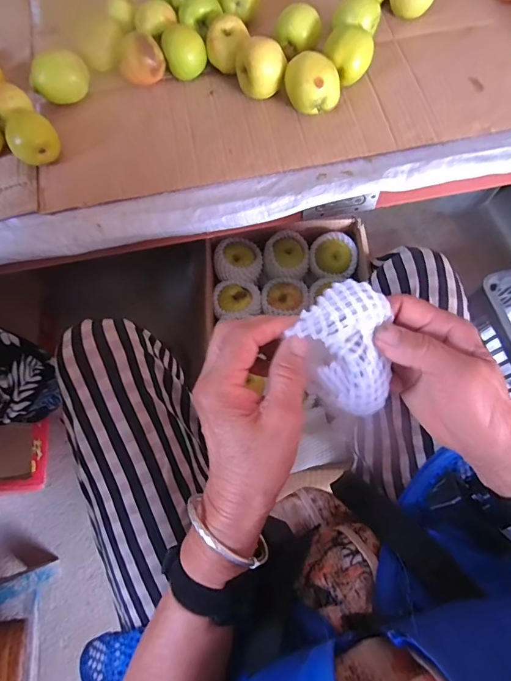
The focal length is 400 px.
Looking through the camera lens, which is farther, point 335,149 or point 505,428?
point 335,149

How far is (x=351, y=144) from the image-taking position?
20.49 inches

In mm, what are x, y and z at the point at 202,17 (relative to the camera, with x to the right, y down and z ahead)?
(-72, -441, 543)

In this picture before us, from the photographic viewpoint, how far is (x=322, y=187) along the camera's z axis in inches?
19.12

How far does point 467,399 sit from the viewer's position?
0.817ft

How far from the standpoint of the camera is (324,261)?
2.226 ft

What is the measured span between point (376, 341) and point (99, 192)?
41.5 centimetres

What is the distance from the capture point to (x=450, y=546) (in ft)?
1.026

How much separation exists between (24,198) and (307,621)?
55.1 centimetres

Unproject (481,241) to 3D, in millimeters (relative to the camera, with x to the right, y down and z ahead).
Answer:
(543, -239, 956)

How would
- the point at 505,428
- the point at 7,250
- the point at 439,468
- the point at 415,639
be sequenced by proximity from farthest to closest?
1. the point at 7,250
2. the point at 439,468
3. the point at 505,428
4. the point at 415,639

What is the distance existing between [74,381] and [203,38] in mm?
493

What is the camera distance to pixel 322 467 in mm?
543

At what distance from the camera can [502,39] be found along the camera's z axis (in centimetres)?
57.8

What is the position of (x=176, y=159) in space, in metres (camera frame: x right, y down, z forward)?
(-0.103, -0.235, 0.518)

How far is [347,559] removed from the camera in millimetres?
326

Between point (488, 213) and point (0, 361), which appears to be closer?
point (0, 361)

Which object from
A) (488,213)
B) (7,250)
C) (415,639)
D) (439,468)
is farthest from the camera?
(488,213)

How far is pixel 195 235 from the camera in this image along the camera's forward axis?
1.626 ft

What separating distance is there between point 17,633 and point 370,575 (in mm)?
464

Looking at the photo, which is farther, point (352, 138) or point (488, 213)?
point (488, 213)

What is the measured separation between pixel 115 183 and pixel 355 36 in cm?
35.7

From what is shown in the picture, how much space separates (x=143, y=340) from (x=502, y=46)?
0.655m
